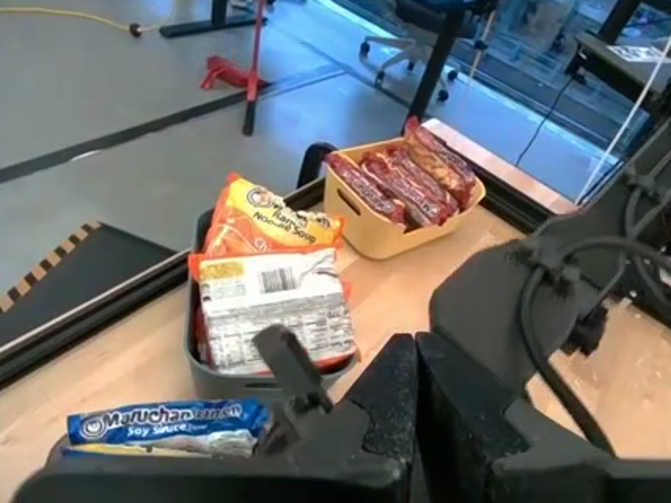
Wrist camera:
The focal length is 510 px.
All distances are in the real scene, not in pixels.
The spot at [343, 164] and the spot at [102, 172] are 62 inches apart.
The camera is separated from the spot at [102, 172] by 76 inches.
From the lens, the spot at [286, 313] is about 17 inches away.
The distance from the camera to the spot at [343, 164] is 25 inches.
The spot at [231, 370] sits 16 inches from the camera.
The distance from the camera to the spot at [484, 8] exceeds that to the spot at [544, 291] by 78 inches.
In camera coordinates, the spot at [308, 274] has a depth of 18 inches.
